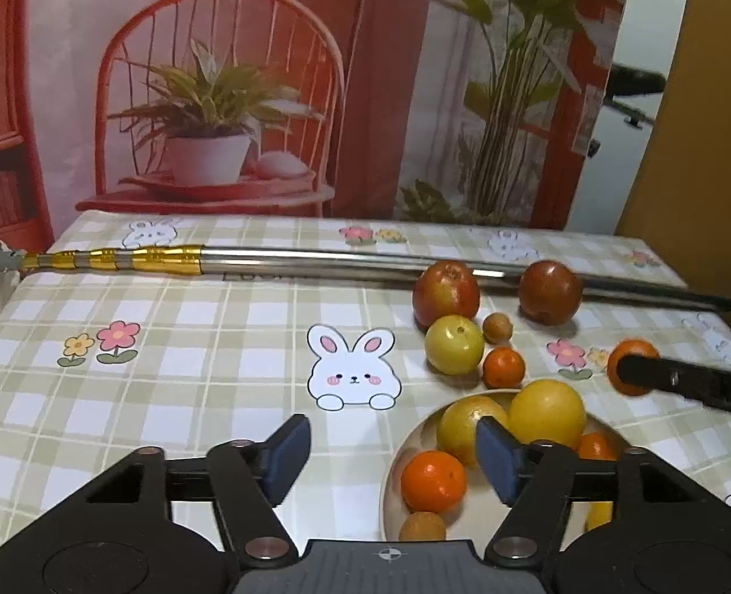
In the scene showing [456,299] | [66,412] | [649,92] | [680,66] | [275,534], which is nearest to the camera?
[275,534]

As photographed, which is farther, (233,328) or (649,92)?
(649,92)

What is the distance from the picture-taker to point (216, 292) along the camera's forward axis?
1.250 feet

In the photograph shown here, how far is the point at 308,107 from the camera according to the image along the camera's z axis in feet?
2.005

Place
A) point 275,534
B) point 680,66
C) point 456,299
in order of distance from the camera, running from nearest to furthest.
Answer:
point 275,534 → point 456,299 → point 680,66

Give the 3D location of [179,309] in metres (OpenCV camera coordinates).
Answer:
(-0.169, 0.009, 0.357)

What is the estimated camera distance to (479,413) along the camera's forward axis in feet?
0.770

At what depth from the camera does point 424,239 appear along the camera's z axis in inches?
20.25

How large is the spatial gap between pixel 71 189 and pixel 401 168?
0.583m

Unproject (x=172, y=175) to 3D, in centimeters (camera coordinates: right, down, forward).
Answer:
(-32.0, -20.3, 62.4)

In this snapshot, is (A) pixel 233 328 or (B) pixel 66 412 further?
(A) pixel 233 328

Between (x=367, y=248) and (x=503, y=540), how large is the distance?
1.417 feet

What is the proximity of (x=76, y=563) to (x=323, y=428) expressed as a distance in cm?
23.5

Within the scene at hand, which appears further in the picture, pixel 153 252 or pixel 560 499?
pixel 153 252

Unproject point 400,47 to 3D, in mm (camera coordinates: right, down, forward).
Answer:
(49, -391, 574)

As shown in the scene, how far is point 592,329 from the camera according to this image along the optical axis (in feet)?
1.301

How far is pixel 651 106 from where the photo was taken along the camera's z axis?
0.804m

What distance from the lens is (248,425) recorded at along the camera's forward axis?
268 millimetres

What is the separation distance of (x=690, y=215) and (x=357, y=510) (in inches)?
27.03

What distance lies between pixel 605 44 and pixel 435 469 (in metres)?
0.801

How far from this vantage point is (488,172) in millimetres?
733

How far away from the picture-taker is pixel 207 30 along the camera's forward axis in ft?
1.640

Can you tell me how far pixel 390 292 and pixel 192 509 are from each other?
0.884ft
